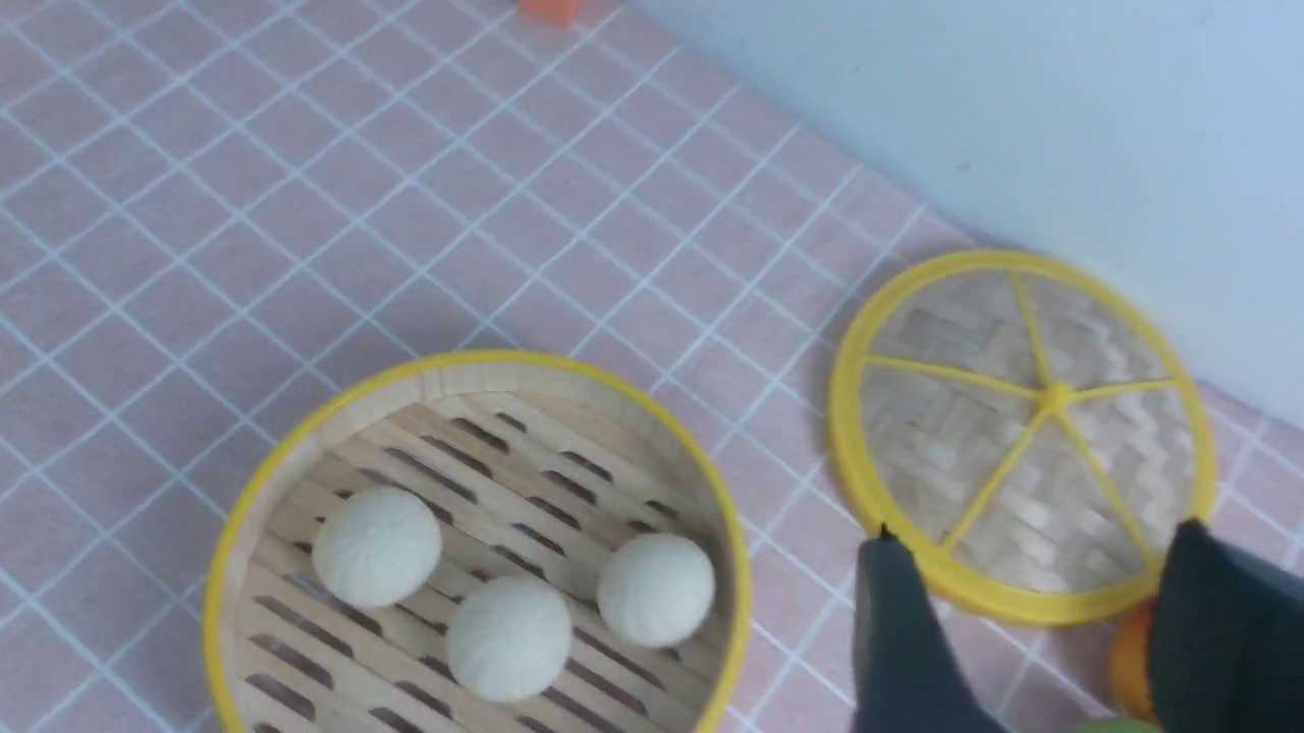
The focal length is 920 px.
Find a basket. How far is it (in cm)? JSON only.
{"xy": [550, 464], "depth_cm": 45.5}
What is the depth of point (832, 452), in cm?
50.2
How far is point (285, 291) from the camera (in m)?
0.50
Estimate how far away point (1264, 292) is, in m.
0.47
